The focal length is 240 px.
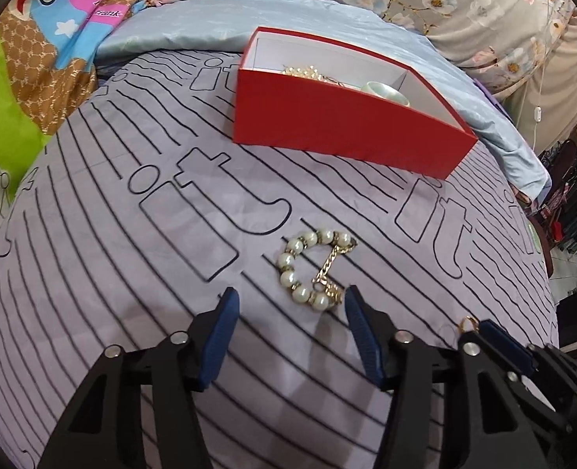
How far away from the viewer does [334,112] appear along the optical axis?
0.162 metres

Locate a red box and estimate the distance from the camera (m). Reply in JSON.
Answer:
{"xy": [329, 129], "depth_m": 0.177}

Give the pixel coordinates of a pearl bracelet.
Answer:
(313, 270)

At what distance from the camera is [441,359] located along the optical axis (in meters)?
0.063

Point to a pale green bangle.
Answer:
(384, 92)

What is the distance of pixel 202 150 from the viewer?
0.579 ft

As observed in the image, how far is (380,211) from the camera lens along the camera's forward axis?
0.596 ft

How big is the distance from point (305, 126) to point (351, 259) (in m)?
0.106

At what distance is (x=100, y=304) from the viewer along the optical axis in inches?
4.18

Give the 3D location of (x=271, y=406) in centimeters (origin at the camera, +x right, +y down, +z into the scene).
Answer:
(-0.9, 9.0, 10.3)

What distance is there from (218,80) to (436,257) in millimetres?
297

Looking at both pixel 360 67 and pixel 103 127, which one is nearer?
pixel 103 127

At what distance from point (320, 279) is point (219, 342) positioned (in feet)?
0.254

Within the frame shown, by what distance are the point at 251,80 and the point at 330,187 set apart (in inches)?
3.89

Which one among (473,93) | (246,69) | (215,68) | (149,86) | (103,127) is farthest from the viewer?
(473,93)

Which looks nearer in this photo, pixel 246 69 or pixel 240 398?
pixel 240 398

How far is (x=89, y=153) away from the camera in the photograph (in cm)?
15.1

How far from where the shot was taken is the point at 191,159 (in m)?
0.169

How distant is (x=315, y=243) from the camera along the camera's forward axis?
0.155 metres

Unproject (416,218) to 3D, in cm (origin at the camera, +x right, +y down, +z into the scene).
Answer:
(11.0, -1.3, 18.6)
